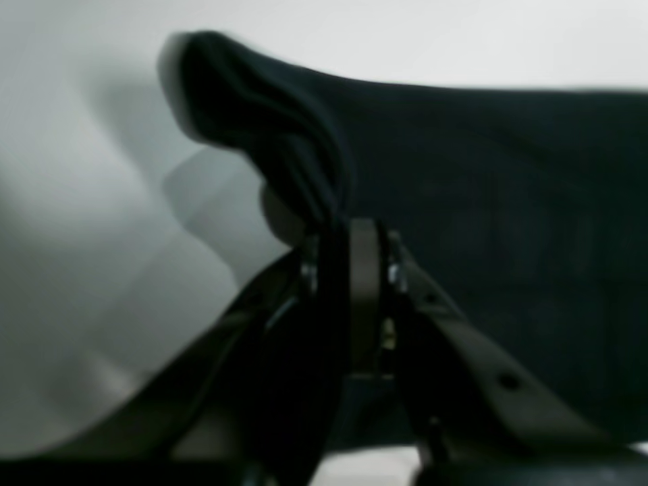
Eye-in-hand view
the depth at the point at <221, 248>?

About 18.9cm

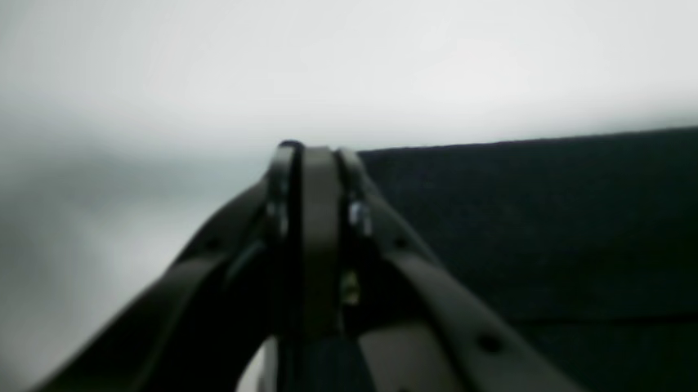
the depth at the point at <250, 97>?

About 24.3cm

